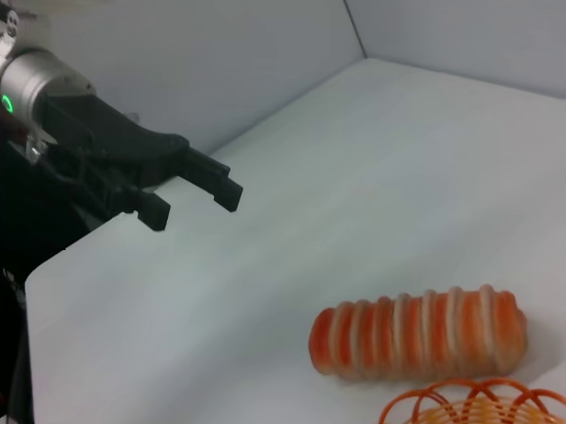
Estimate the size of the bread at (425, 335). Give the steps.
Actual span: about 13.9 cm
Endpoints: (308, 347), (526, 326)
Apparent span = sqrt((526 - 308)^2 + (347 - 326)^2) = 219 px
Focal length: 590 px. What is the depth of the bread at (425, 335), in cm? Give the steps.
Distance from the camera = focal length * actual span / apparent span = 590 * 13.9 / 219 = 37.4 cm
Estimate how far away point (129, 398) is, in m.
0.53
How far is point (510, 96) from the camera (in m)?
0.61
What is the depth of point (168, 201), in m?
0.82
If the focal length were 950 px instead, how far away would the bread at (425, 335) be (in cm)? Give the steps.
Distance from the camera = focal length * actual span / apparent span = 950 * 13.9 / 219 = 60.3 cm
